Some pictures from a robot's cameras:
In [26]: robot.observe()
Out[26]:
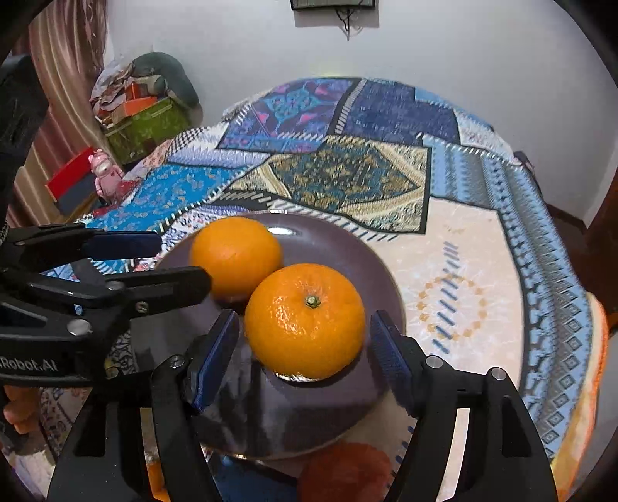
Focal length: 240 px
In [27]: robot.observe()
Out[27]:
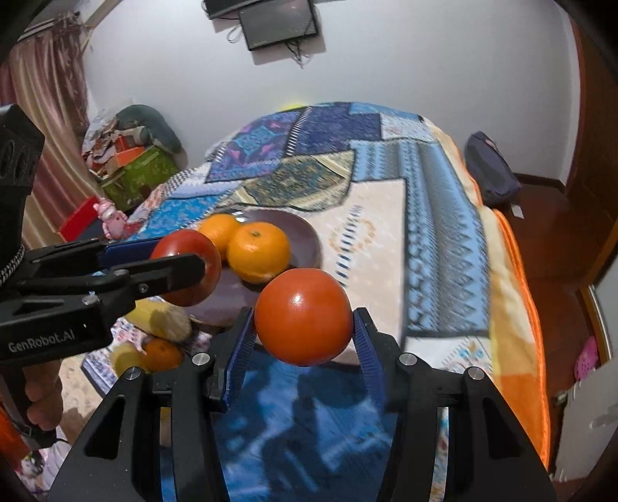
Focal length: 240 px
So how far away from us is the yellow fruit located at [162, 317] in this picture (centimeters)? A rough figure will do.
19
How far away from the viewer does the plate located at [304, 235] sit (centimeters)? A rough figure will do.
29
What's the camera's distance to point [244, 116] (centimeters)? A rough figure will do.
130
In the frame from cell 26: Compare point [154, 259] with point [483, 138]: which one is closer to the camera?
point [154, 259]
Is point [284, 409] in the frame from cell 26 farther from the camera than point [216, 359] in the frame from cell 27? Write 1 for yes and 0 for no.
1
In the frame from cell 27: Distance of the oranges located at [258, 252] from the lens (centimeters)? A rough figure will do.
23
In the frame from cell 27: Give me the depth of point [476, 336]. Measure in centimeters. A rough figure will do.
15
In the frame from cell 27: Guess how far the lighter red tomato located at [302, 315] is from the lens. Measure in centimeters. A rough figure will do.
10
